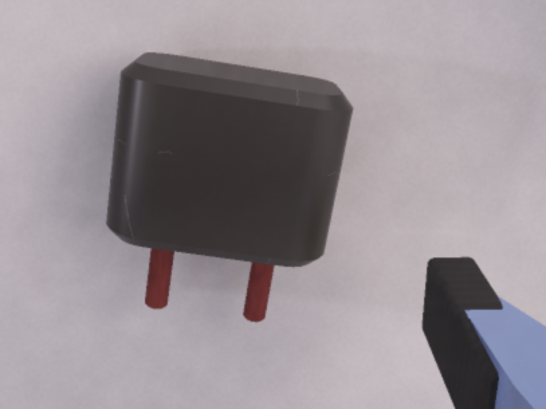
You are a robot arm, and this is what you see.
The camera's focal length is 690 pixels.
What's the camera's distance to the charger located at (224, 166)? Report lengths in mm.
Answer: 111
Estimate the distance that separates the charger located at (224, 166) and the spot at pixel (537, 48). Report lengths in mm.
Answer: 66
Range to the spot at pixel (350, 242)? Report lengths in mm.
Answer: 142
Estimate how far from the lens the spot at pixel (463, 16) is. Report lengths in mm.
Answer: 129
